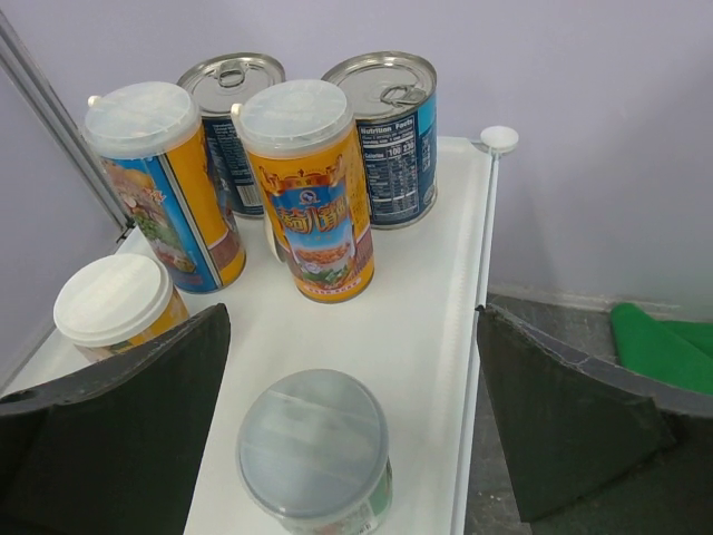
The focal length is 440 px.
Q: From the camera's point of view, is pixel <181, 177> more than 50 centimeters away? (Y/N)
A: N
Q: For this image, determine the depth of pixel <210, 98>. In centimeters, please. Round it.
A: 33
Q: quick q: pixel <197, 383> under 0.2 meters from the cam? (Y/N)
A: Y
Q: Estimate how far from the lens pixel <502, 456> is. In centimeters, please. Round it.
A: 52
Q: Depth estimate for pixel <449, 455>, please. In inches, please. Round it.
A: 9
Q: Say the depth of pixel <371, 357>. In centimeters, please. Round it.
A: 29
